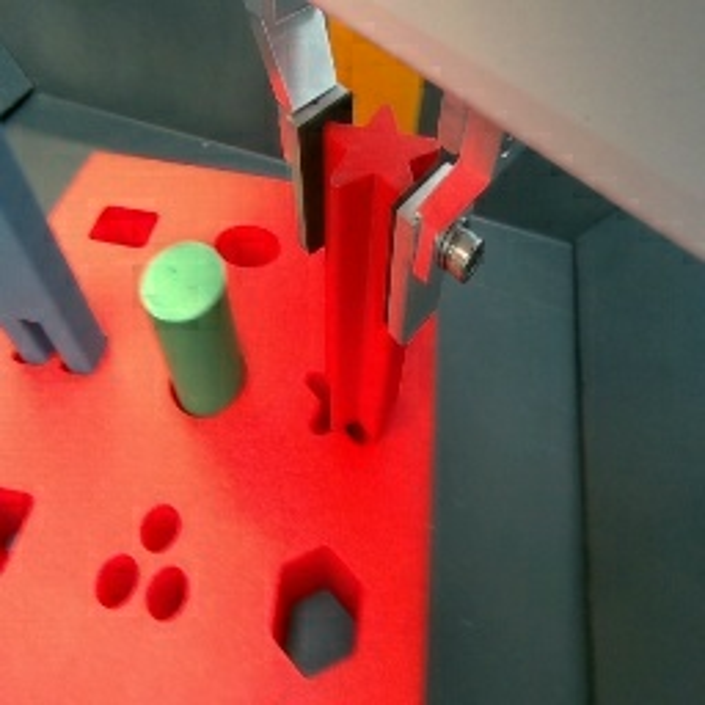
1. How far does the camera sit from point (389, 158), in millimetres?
about 124 mm
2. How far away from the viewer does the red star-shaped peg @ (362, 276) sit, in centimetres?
about 14.3 cm
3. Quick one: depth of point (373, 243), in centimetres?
about 13.4 cm
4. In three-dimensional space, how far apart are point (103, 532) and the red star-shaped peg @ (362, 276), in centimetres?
about 12.9 cm
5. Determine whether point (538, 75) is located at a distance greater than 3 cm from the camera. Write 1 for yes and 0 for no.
1
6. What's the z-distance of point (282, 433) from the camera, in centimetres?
about 19.4 cm
